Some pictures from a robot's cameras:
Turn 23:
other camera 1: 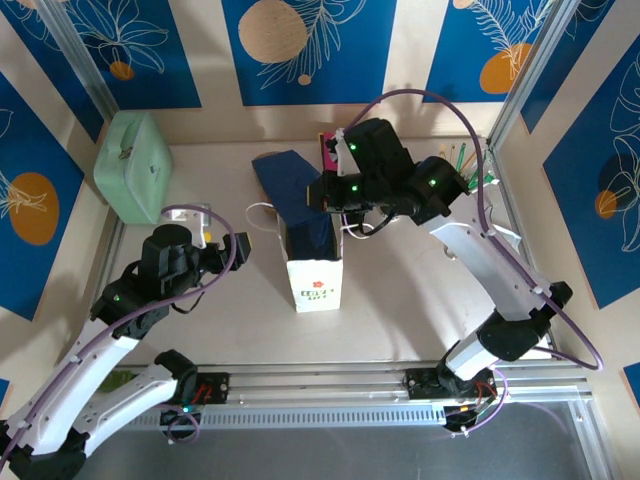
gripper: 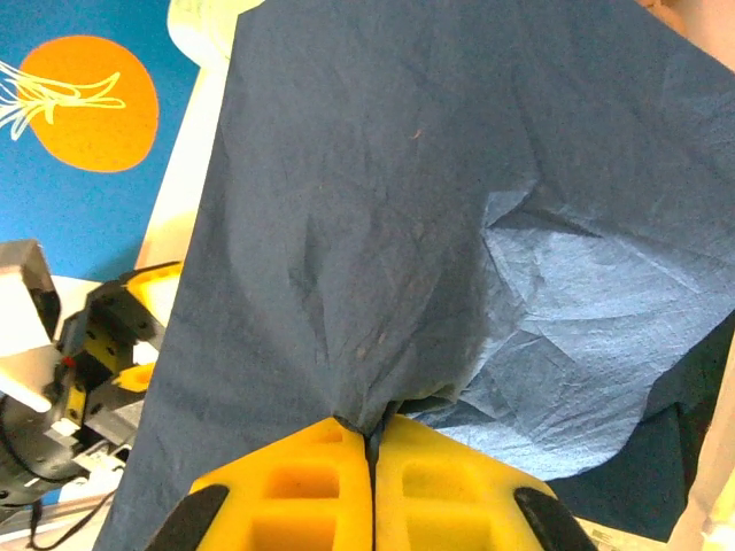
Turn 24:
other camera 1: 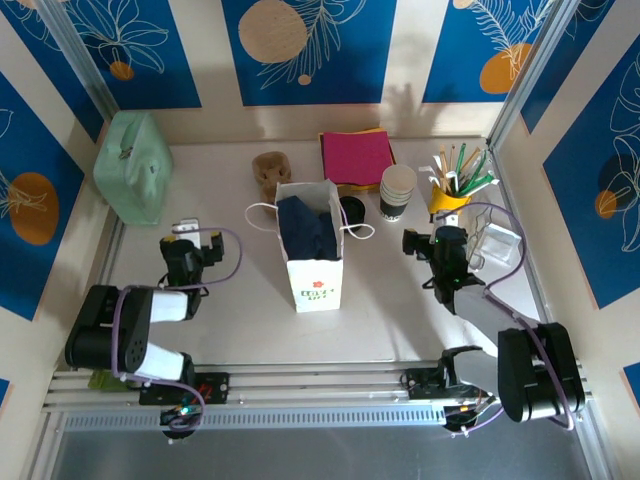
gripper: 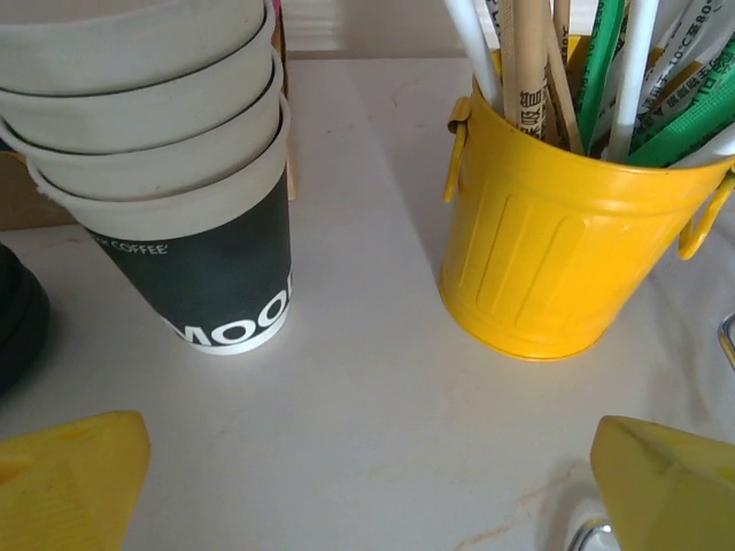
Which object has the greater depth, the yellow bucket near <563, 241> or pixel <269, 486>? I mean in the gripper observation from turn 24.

Pixel <269, 486> is more distant.

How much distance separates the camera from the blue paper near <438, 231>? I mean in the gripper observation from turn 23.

Looks like 10 cm.

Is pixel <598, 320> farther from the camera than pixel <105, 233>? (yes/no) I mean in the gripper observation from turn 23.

No.

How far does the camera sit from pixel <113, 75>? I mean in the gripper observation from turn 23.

It's 56 cm away.

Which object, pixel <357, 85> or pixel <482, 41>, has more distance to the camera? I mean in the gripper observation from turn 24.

That's pixel <357, 85>.

